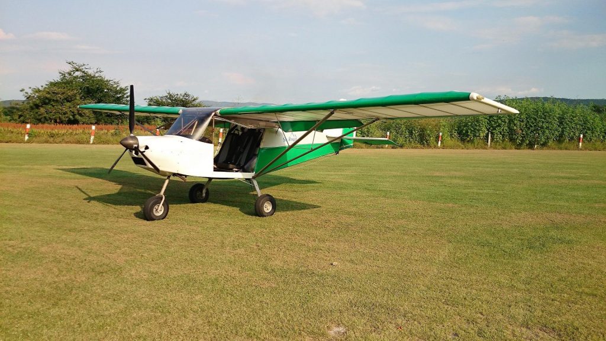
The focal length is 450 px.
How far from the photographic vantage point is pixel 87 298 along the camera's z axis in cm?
369

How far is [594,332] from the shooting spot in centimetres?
326

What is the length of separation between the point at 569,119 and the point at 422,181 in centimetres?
2996

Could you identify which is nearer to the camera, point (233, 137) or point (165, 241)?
point (165, 241)

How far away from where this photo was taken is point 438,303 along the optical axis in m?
3.76

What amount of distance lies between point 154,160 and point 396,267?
403 cm

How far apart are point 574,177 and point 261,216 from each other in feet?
36.2

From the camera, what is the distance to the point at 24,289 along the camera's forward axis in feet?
12.5

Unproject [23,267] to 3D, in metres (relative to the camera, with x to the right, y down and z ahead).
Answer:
(-2.75, 0.96, 4.38)

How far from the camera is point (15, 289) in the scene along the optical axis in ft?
12.5

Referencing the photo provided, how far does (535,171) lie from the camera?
50.2ft

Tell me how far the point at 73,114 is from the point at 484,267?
1575 inches

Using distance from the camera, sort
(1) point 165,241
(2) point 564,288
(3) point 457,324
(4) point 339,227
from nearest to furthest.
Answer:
(3) point 457,324 → (2) point 564,288 → (1) point 165,241 → (4) point 339,227

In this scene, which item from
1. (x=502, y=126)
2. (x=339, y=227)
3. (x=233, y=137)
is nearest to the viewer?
(x=339, y=227)

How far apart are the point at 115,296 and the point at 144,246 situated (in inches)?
64.9

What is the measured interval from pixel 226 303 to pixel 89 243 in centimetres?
264

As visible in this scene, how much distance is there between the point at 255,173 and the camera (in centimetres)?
857

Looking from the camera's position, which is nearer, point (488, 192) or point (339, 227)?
point (339, 227)

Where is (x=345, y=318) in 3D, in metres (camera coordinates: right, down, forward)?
(0.32, 1.13, 3.42)

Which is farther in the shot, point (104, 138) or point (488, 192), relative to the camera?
point (104, 138)

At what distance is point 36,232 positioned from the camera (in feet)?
18.9

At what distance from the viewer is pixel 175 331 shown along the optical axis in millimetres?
3150

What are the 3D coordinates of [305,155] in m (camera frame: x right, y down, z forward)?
(0.05, -0.34, 10.41)
